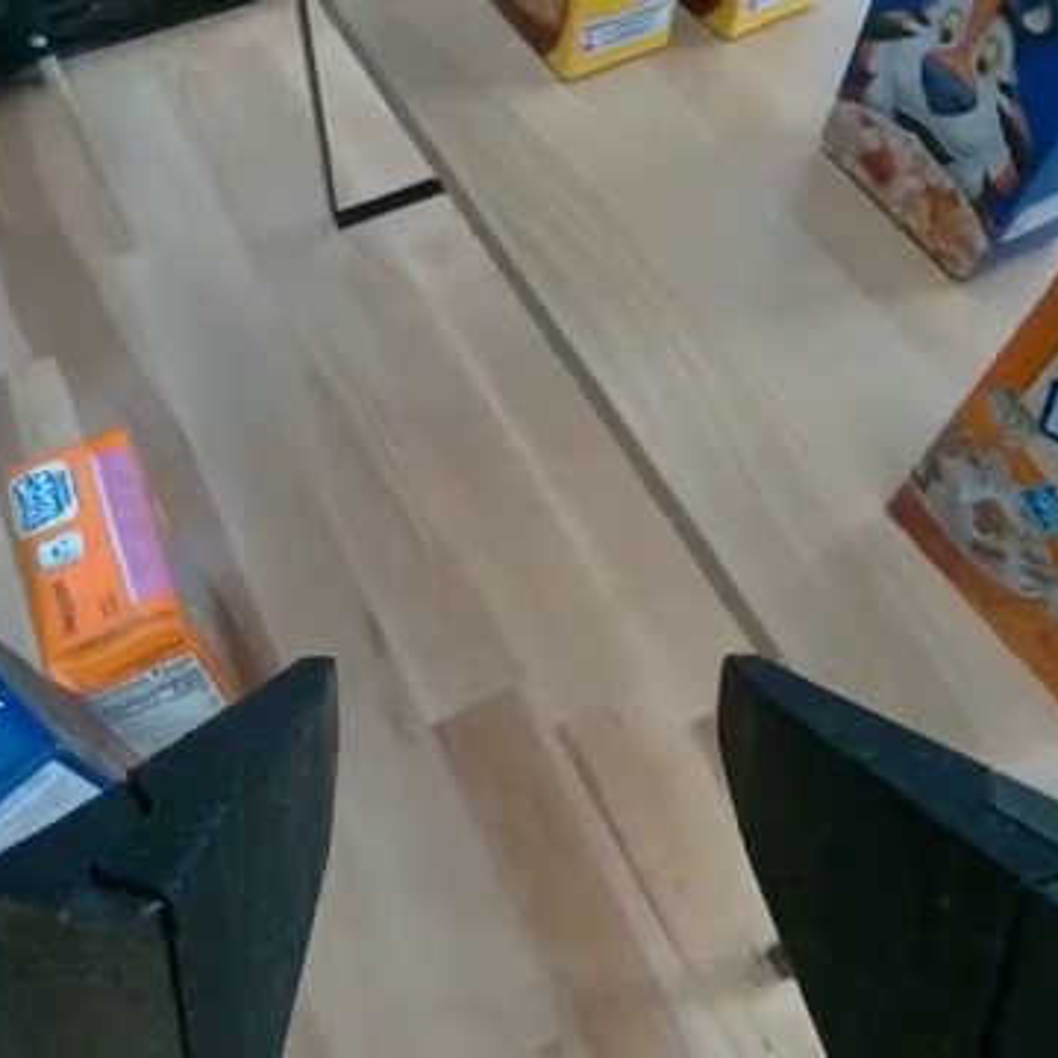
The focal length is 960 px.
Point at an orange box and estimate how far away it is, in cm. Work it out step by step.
Pixel: (127, 656)
Opposite edges: (36, 629), (172, 572)
Size in the image = sqrt((172 - 36)**2 + (629 - 572)**2) = 147 px
True size ~ 4.0 cm
Distance from the camera = focal length * true size / size in the image = 960 * 4.0 / 147 = 26.1 cm
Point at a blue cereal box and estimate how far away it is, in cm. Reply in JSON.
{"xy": [1003, 92], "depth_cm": 24.7}
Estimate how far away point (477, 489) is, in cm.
42.8
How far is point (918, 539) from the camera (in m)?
0.244
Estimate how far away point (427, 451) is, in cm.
43.9
